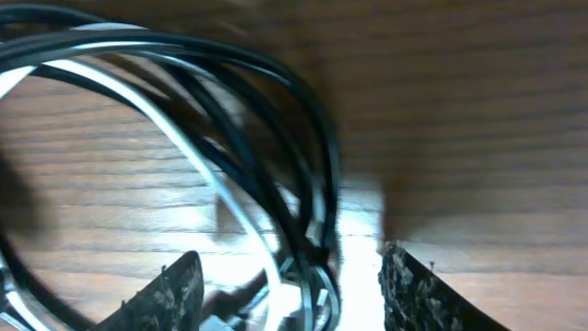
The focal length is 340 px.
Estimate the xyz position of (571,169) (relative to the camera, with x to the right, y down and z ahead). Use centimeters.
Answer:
(7.0, 0.1, 8.7)

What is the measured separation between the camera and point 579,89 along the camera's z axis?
0.264 ft

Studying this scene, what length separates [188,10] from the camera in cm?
8.3

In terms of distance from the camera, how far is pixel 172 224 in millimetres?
108

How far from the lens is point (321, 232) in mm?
100

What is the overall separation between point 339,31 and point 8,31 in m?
0.089

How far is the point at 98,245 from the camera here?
0.377 ft

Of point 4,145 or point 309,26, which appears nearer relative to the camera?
point 309,26

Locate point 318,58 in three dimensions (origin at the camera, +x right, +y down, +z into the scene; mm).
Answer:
(6, -26, 84)

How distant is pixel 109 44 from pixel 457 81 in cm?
8.6

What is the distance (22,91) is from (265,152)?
0.241 feet

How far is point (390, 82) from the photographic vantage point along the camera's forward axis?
85mm

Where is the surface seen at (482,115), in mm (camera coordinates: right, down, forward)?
(46, -12, 85)

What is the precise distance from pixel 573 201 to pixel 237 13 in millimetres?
99

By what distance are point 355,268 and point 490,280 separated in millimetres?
39

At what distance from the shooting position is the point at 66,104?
96 mm

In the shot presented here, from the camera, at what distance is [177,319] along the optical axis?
0.085m

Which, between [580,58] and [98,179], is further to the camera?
[98,179]

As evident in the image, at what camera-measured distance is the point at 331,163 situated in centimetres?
9.2

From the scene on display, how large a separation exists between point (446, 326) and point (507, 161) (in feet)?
0.158

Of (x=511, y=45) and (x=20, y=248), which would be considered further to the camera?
(x=20, y=248)
